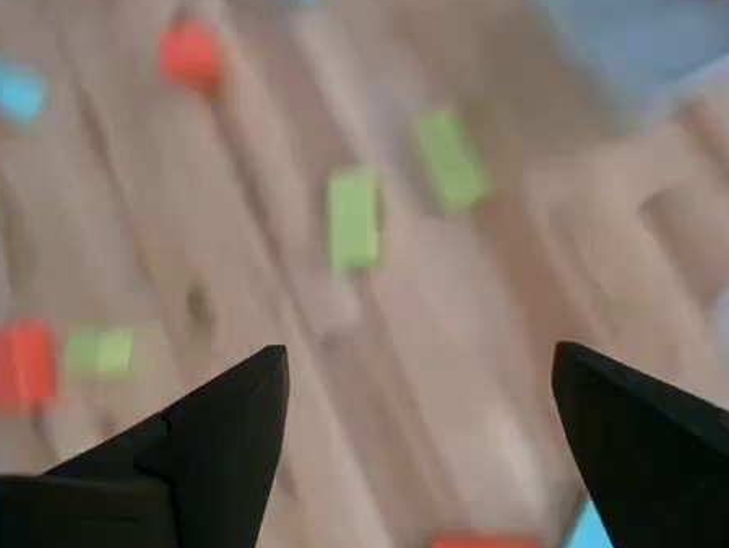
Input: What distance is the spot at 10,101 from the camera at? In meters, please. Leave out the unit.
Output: 0.433
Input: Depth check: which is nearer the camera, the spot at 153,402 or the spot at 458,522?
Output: spot at 458,522
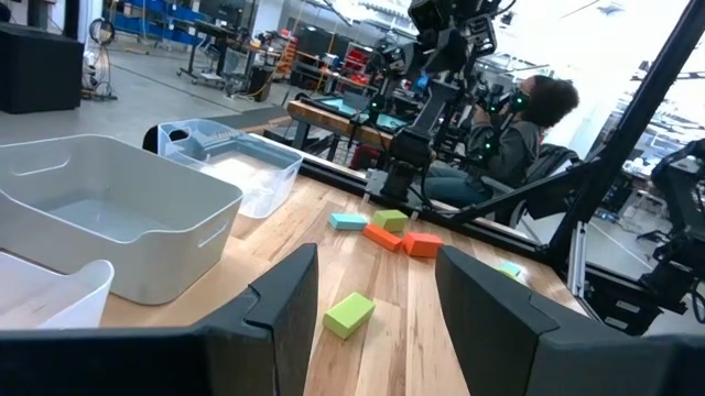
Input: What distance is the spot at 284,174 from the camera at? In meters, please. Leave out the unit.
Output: 0.550
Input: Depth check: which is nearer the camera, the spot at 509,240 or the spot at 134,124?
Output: spot at 509,240
